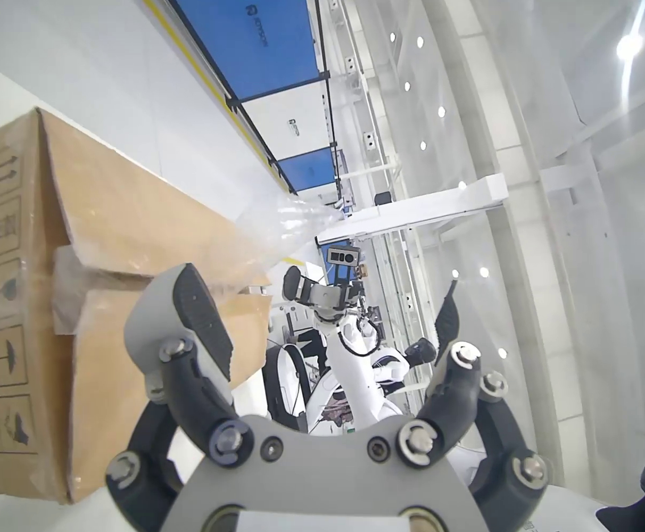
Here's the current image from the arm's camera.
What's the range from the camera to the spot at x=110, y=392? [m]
about 0.15 meters
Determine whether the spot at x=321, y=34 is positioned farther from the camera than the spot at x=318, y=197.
no
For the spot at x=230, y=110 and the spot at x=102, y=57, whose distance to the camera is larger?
the spot at x=230, y=110
